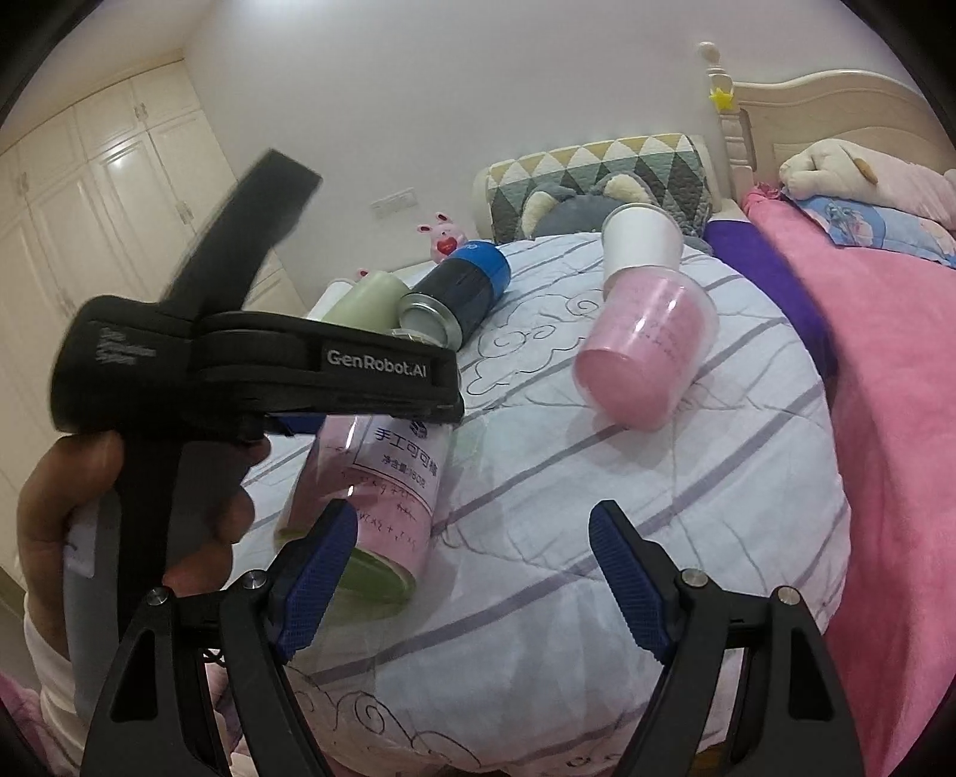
Jaw opening for the dark can near (446, 306) (centimeters)? Number only.
=> 6.1
depth from camera for the small pink cup near (652, 335)
Report lengths in centimeters. Number only.
=> 14.7
Which is nearer in depth, the white paper cup near (639, 233) or the dark can near (446, 306)?
=> white paper cup
